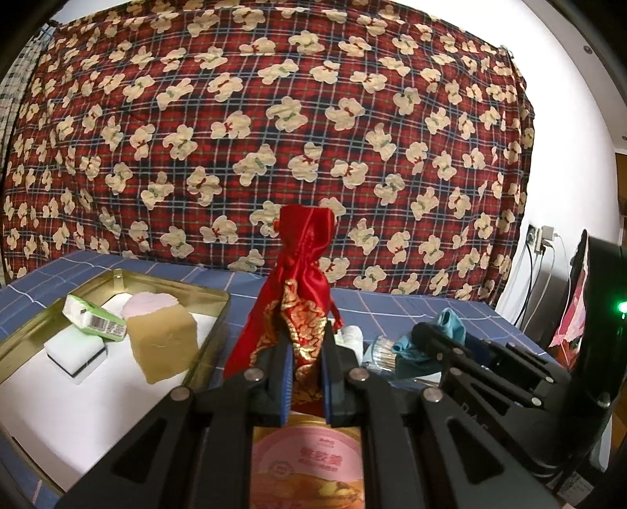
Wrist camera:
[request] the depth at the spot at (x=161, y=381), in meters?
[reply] 0.175
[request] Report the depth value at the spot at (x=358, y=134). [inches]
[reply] 16.1
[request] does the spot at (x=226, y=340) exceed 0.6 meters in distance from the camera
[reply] no
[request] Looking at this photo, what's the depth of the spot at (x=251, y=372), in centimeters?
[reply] 7.9
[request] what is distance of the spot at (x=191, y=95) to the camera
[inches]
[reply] 13.0
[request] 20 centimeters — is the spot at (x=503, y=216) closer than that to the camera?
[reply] no
